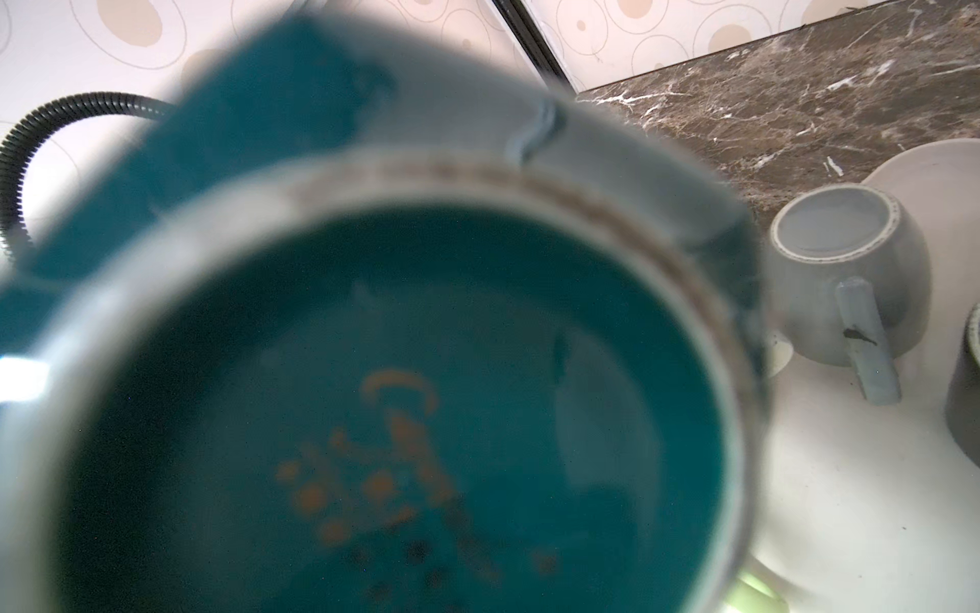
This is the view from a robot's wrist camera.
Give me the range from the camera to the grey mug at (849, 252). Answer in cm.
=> approximately 18.2cm
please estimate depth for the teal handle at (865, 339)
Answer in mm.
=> approximately 186mm
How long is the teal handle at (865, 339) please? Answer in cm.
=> approximately 7.5cm
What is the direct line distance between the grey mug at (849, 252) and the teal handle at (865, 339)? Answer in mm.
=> approximately 46mm
